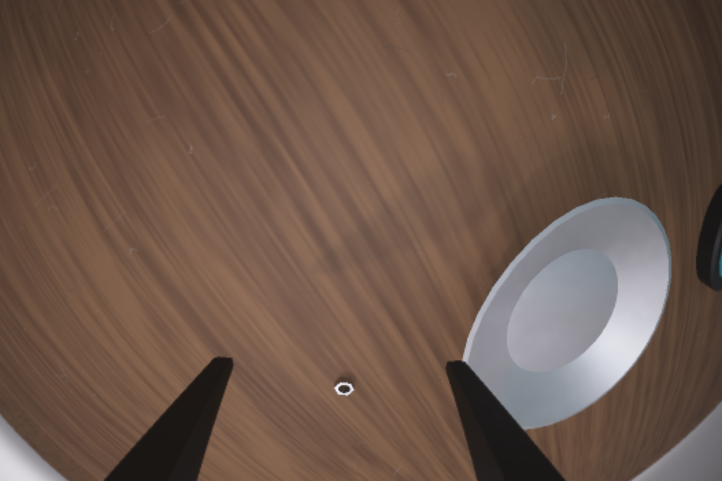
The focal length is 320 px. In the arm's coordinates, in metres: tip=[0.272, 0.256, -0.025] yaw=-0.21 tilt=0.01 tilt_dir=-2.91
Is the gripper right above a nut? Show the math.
Nut: at (344, 388)
Where the gripper would land: (341, 301)
Offset right in the image: about 0.002 m
Offset up in the image: about -0.057 m
Image right, in the arm's axes = (cos(yaw), sin(yaw)) = (cos(-0.21), sin(-0.21)) = (0.978, -0.208)
Image up, in the arm's axes = (-sin(yaw), cos(yaw)) = (0.208, 0.978)
Move = offset right * image right + offset up * image up = 0.002 * (0.978, -0.208) + (-0.057) * (0.208, 0.978) = (-0.010, -0.056) m
New position = tip + move = (0.272, 0.256) + (-0.010, -0.056) = (0.262, 0.200) m
Length of the move = sqrt((-0.010)^2 + (-0.056)^2) = 0.057 m
Lined up (within 0.02 m)? 0.057 >= 0.02, so no
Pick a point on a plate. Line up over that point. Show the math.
Plate: at (573, 311)
Where the gripper would land: (341, 301)
Offset right in the image: about 0.133 m
Offset up in the image: about -0.007 m
Image right, in the arm's axes = (cos(yaw), sin(yaw)) = (cos(-0.21), sin(-0.21)) = (0.978, -0.208)
Image up, in the arm's axes = (-sin(yaw), cos(yaw)) = (0.208, 0.978)
Move = offset right * image right + offset up * image up = 0.133 * (0.978, -0.208) + (-0.007) * (0.208, 0.978) = (0.129, -0.035) m
New position = tip + move = (0.272, 0.256) + (0.129, -0.035) = (0.401, 0.221) m
Length of the move = sqrt(0.129^2 + (-0.035)^2) = 0.134 m
Lined up already (within 0.02 m)? 0.134 >= 0.02, so no
